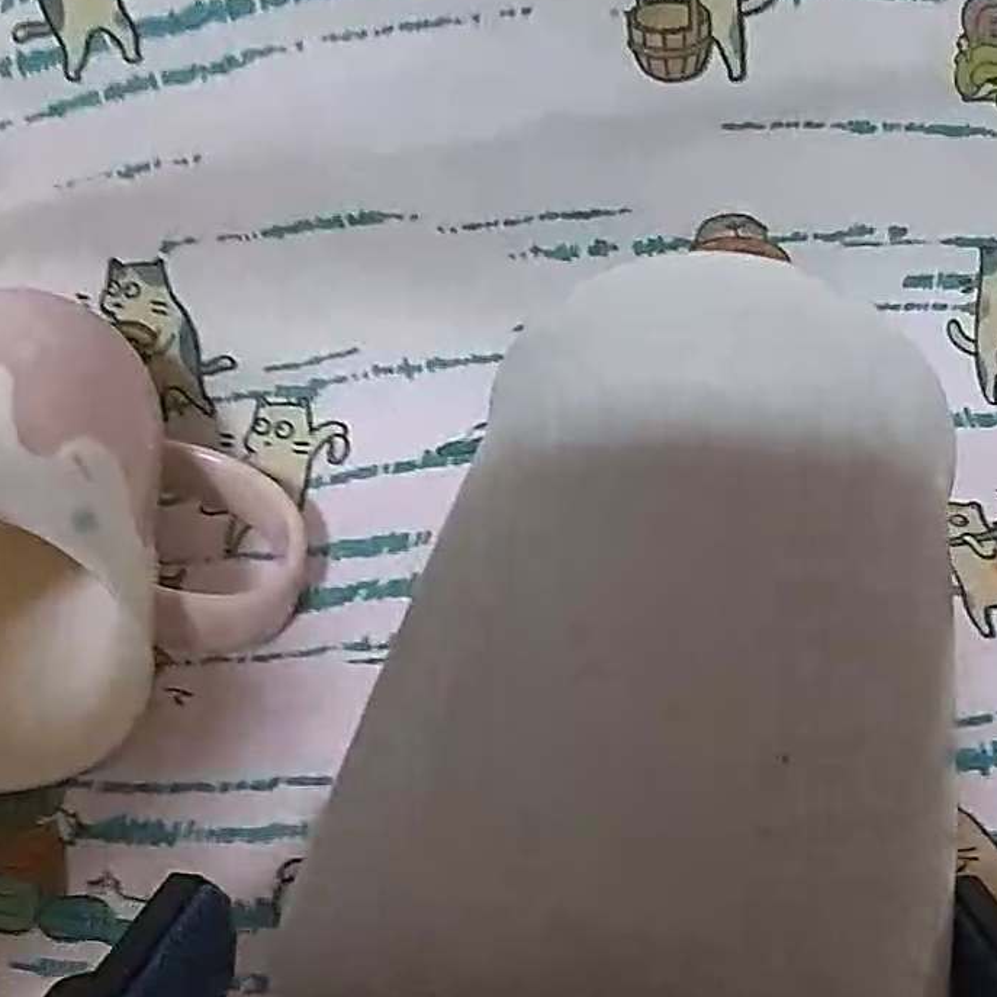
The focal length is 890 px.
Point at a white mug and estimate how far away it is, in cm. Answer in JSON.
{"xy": [663, 700], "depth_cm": 11.7}
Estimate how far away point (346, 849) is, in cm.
11.2
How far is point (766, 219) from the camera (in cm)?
20.5
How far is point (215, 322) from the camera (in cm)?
21.4
